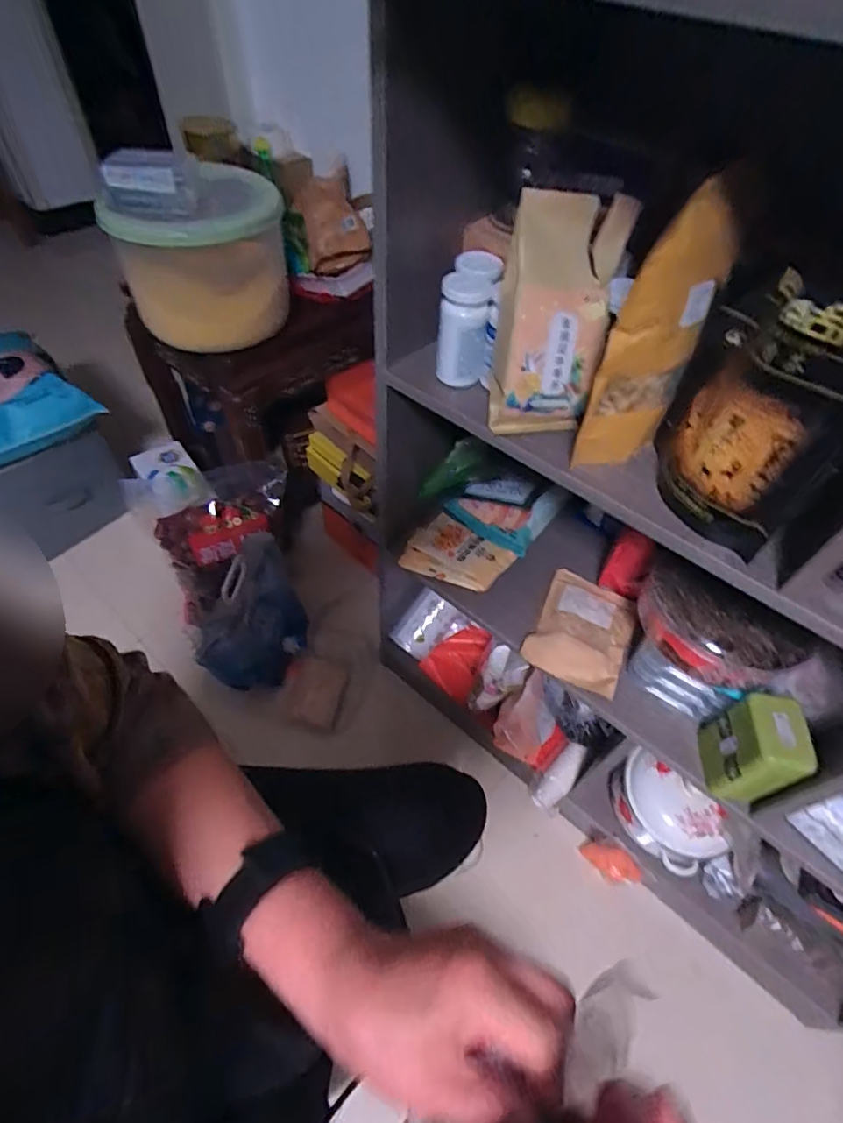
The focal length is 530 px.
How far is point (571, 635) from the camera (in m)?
0.785
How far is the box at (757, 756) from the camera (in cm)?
63.5
